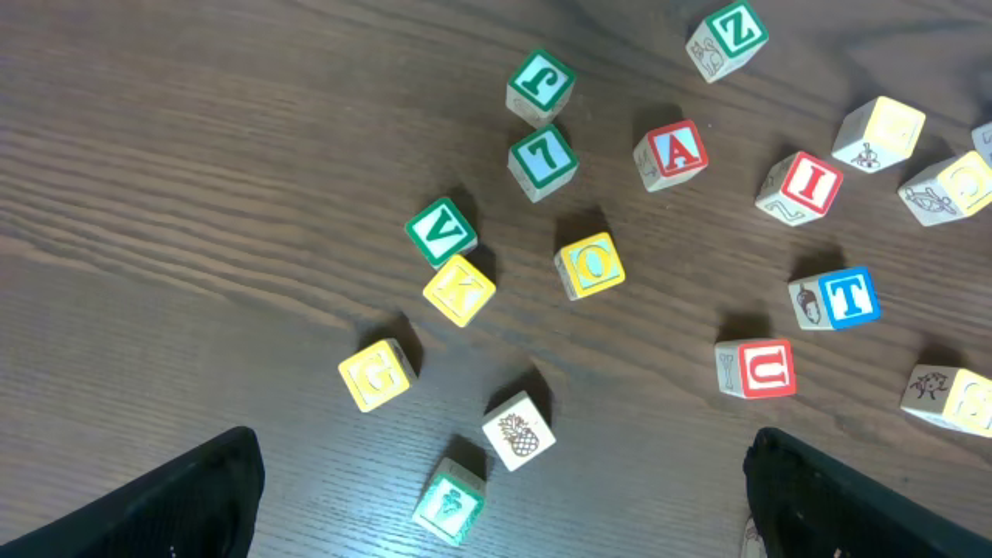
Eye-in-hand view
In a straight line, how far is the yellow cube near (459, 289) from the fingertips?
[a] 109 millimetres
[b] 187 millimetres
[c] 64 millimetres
b
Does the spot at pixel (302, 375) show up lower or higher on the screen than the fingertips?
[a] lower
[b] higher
b
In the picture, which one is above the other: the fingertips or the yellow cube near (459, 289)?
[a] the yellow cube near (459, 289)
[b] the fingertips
a
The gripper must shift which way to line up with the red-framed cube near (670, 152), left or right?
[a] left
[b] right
b
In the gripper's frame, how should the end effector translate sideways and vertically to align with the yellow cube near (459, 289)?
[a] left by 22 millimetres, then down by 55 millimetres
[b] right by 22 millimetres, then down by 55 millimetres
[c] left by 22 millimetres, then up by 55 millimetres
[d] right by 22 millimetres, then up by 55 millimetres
a
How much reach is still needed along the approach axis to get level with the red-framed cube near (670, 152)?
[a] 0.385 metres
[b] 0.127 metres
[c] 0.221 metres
c
